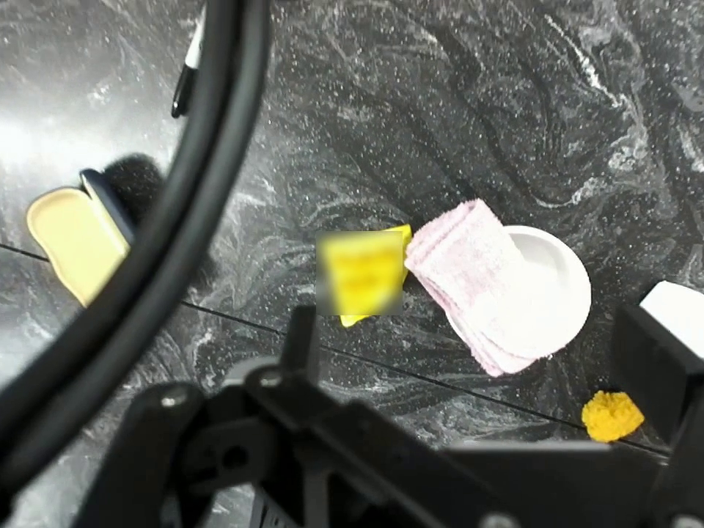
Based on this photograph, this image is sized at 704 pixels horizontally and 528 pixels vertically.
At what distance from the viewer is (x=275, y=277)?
547mm

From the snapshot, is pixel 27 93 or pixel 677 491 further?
pixel 27 93

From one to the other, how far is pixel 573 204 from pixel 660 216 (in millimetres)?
69

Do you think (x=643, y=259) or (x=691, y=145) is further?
(x=643, y=259)

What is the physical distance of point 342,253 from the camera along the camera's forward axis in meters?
0.480

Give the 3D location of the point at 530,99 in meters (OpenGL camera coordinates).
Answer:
(0.143, 0.132, -0.427)

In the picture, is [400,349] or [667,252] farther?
[400,349]

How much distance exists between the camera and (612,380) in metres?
0.498

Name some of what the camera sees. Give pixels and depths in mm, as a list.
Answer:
- white bowl (567, 281): 446 mm

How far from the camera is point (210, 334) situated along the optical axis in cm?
59.2

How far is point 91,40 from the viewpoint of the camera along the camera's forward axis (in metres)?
0.498

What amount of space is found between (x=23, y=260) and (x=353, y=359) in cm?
39.1

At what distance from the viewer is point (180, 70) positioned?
0.489 metres

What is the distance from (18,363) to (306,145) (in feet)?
1.579

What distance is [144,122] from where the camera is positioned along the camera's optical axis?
517 mm

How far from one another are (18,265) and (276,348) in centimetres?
31.4

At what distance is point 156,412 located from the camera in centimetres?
10.2

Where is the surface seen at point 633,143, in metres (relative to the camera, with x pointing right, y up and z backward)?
(0.222, 0.095, -0.421)
